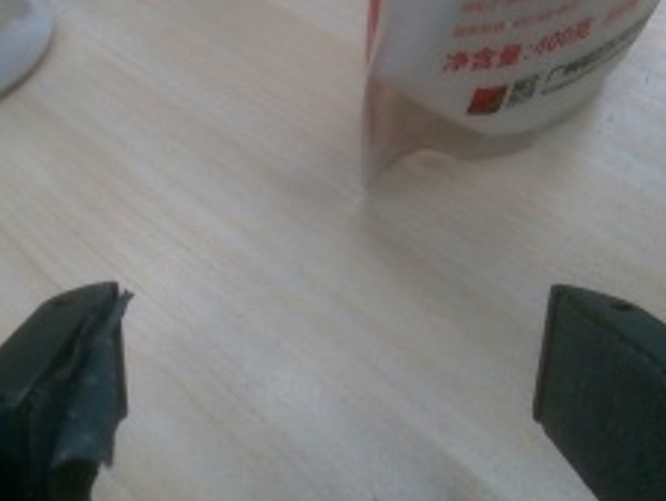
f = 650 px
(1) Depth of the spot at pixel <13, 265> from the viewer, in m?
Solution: 0.158
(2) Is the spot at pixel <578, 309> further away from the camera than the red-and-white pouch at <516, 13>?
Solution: No.
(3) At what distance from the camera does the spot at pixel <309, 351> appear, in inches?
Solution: 5.9
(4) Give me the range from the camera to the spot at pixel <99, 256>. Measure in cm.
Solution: 16.1
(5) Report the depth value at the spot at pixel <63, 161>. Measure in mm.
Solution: 179
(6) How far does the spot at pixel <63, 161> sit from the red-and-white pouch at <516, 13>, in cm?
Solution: 12.4
